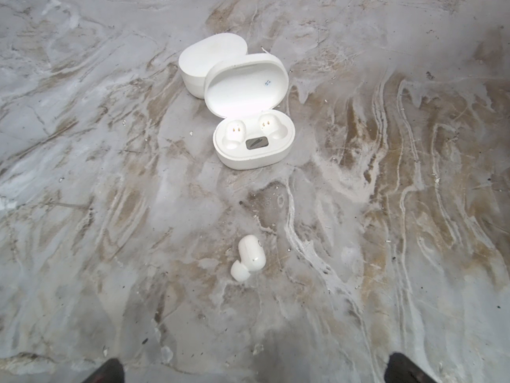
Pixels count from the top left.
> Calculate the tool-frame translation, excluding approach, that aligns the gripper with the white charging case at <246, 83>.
0.002 m to the left, then 0.086 m up
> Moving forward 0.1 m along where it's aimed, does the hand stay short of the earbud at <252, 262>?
no
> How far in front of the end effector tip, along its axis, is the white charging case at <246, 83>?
0.147 m
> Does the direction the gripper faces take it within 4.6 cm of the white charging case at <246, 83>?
no
